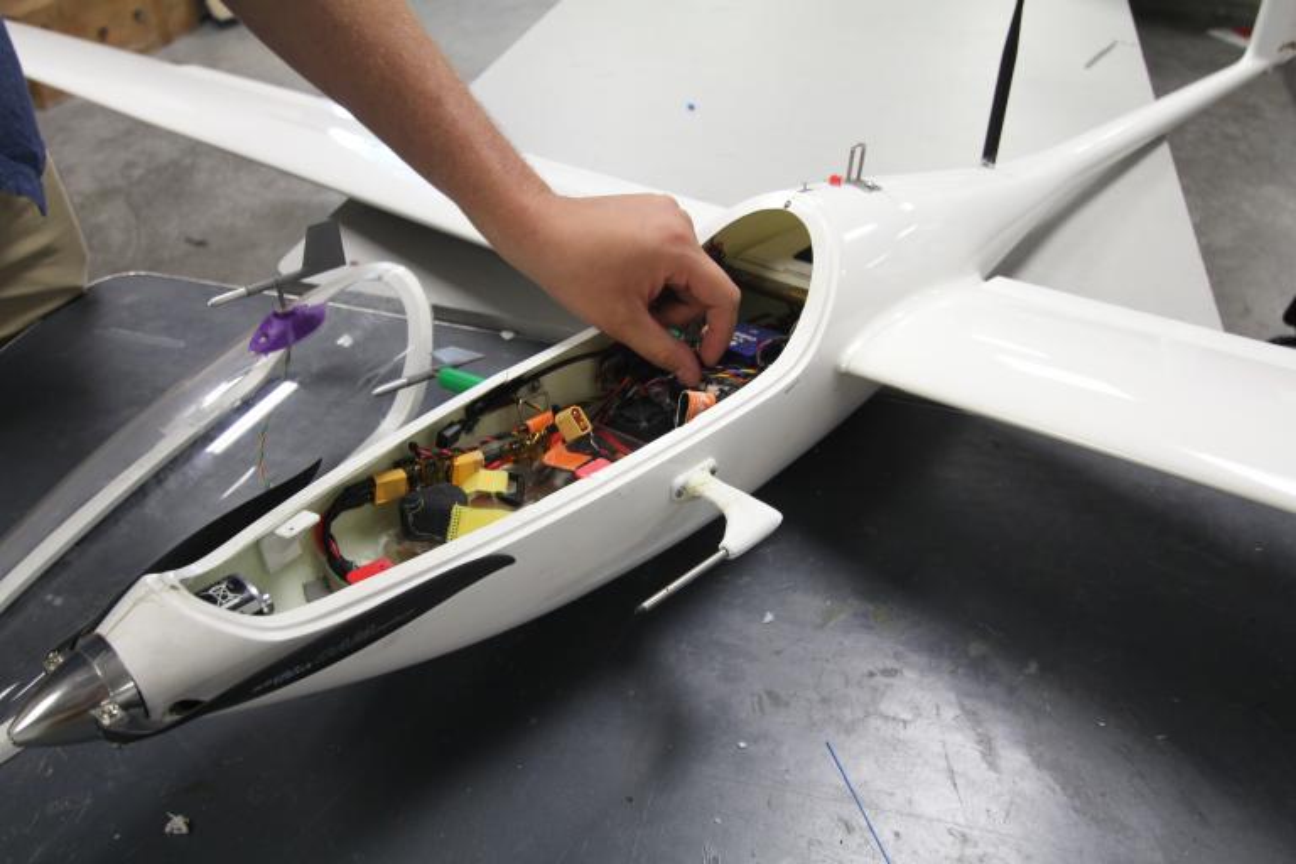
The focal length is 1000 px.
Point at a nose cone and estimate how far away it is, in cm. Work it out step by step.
Position in the image: (61, 706)
Edges: (17, 745), (97, 672)
Size in pixels = √((97 - 17)² + (745 - 672)²) = 108 px
Actual size ≈ 5.5 cm
Depth = focal length · actual size / size in pixels = 1000 · 5.5 / 108 = 50.9 cm
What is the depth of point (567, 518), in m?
0.608
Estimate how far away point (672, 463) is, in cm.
65.0
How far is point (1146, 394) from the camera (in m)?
0.716
